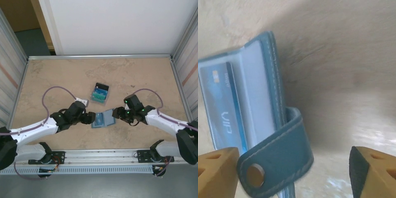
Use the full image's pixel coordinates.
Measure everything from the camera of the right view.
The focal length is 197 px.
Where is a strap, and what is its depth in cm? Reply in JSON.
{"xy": [285, 151], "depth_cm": 9.3}
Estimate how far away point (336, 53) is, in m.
0.122
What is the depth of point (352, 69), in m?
0.118
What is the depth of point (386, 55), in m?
0.105
